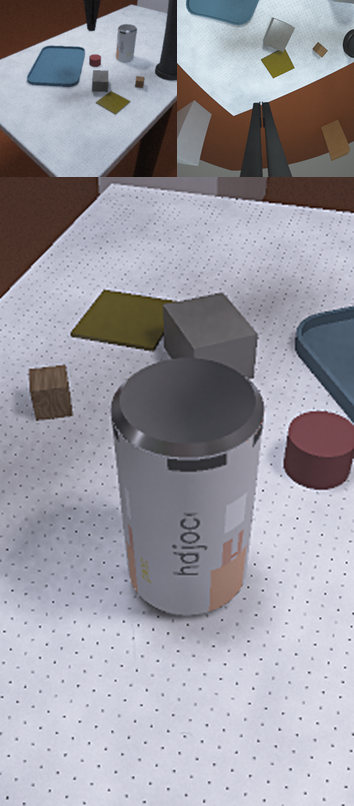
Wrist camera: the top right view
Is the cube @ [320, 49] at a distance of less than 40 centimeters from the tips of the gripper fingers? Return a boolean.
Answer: True
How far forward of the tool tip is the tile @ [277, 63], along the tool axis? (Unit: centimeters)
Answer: 19.8 centimeters
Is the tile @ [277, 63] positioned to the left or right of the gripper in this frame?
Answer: Right
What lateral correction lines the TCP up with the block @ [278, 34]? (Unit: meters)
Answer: Right by 0.043 meters
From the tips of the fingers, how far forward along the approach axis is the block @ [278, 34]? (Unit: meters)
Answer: 0.164 meters
